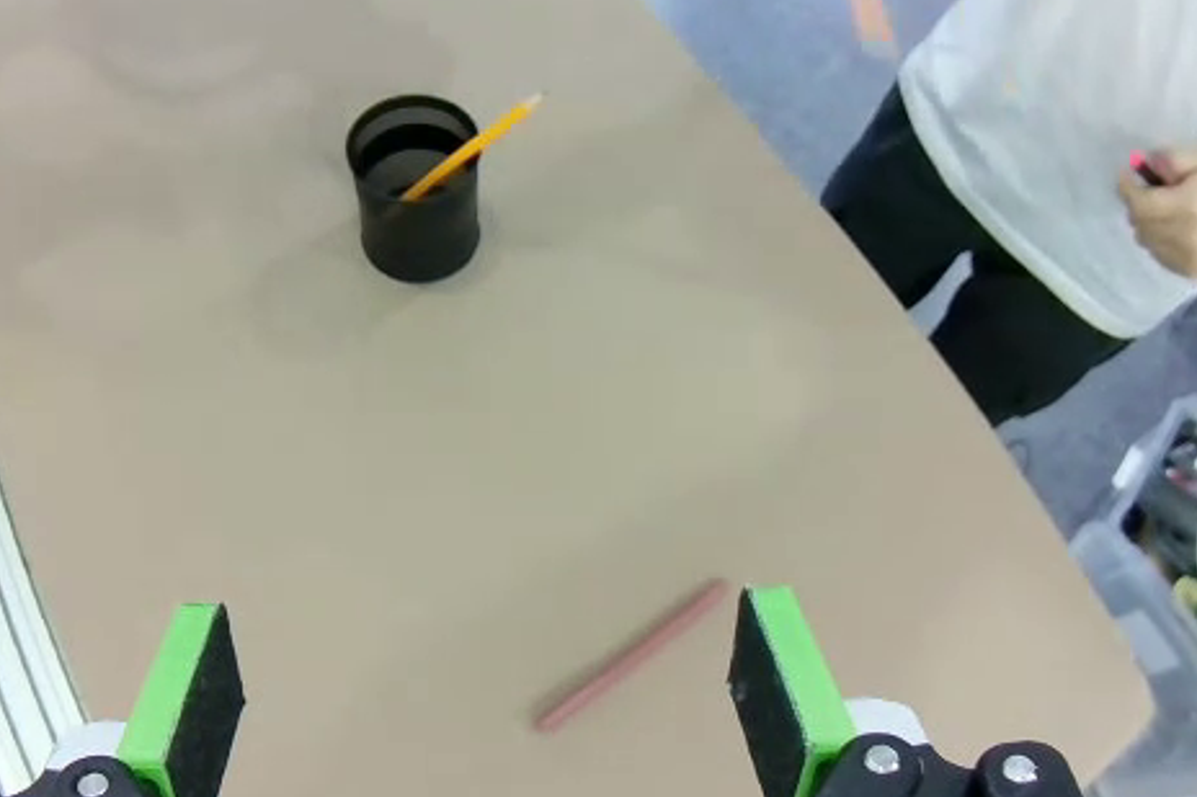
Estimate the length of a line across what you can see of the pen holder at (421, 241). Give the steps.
Actual span: about 12.1 cm
Opposite edges: (410, 96), (415, 282)
Apparent span = sqrt((415 - 410)^2 + (282 - 96)^2) = 186 px
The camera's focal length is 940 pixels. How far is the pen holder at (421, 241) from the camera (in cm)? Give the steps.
Distance from the camera = focal length * actual span / apparent span = 940 * 12.1 / 186 = 61.2 cm
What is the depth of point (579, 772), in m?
0.49
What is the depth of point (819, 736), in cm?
9.8
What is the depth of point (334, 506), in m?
0.56
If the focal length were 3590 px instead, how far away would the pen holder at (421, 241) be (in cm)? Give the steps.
Distance from the camera = focal length * actual span / apparent span = 3590 * 12.1 / 186 = 233.5 cm
